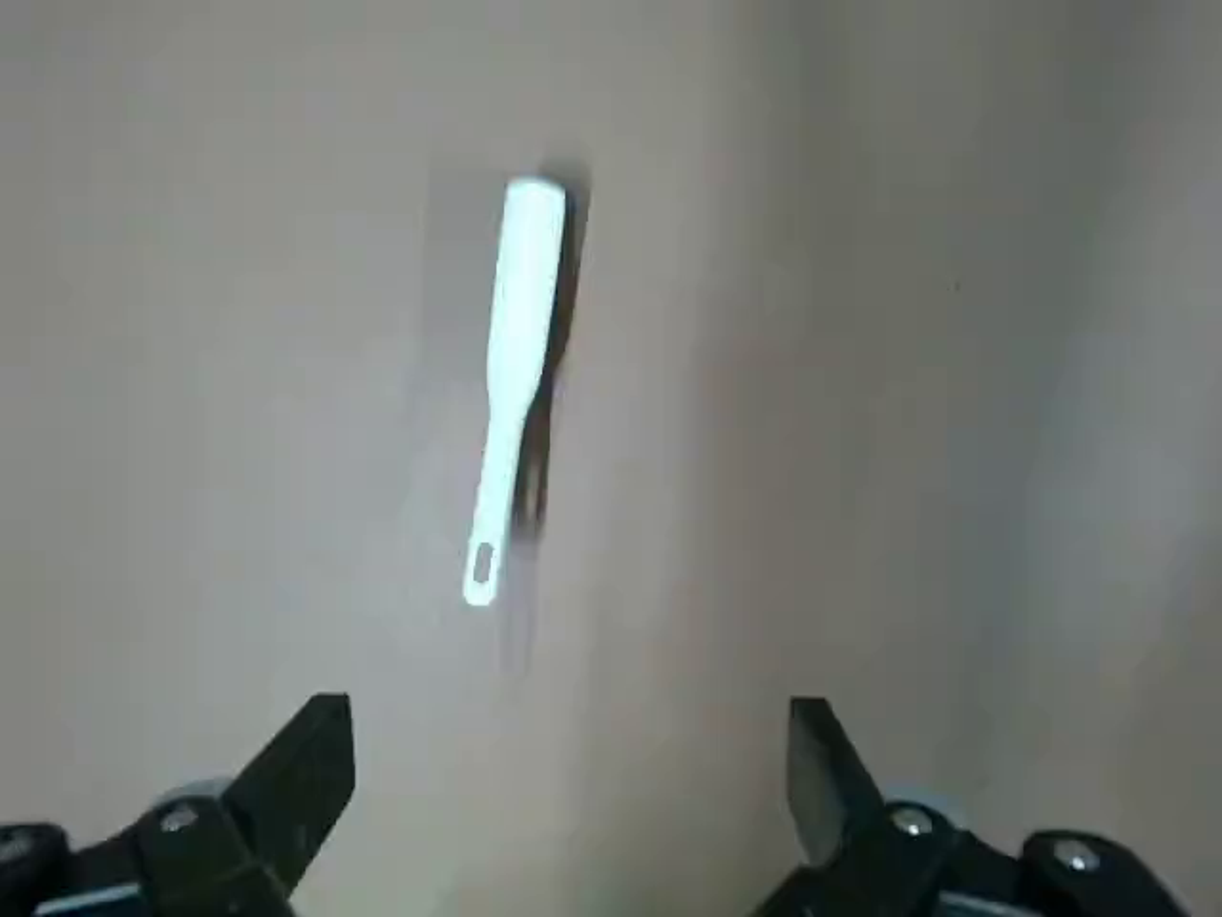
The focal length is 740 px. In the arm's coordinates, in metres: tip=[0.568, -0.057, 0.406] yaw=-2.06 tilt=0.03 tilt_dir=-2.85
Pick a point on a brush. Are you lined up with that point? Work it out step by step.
Brush: pixel (510, 377)
Where the gripper would land: (601, 459)
Error right in the image ≈ -0.057 m
Error up in the image ≈ 0.061 m
Image right, in the arm's axes = (cos(yaw), sin(yaw)) = (cos(-2.06), sin(-2.06)) = (-0.470, -0.883)
Image up, in the arm's axes = (-sin(yaw), cos(yaw)) = (0.883, -0.470)
Move = error right * image right + error up * image up = -0.057 * (-0.470, -0.883) + 0.061 * (0.883, -0.470) = (0.081, 0.022) m
Goal = tip + move = (0.568, -0.057) + (0.081, 0.022) = (0.649, -0.035) m
Distance to move = sqrt(0.081^2 + 0.022^2) = 0.084 m
Lined up (within 0.02 m)? 0.084 >= 0.02, so no
